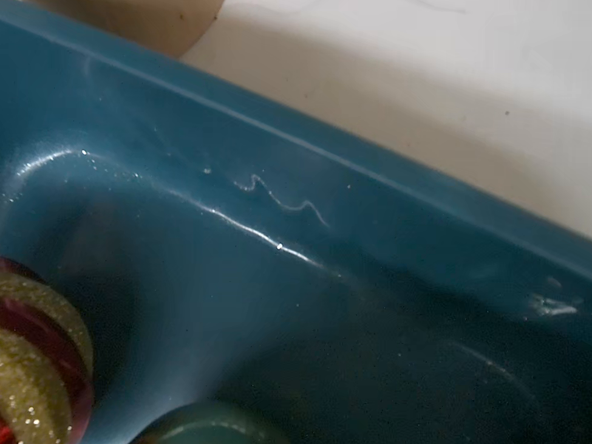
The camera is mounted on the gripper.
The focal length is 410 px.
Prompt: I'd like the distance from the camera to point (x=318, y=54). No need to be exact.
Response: 15 centimeters

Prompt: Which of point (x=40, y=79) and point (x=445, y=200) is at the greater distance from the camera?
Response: point (x=40, y=79)

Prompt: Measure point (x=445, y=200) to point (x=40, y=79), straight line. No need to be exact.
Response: 11 centimeters

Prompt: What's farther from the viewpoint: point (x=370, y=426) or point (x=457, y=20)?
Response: point (x=457, y=20)

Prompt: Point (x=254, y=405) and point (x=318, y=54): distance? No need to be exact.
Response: 12 centimeters

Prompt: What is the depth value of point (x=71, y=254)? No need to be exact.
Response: 14 centimeters

